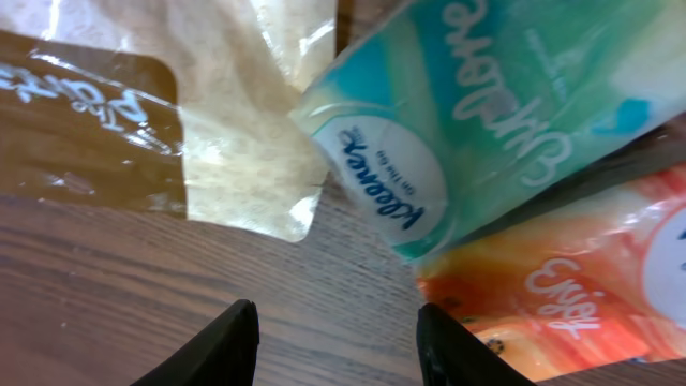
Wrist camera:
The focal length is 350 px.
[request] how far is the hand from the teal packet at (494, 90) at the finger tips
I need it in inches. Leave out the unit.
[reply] 2.7
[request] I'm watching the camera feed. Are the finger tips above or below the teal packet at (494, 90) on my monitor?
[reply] below
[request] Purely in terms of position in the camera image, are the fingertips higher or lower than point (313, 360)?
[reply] higher
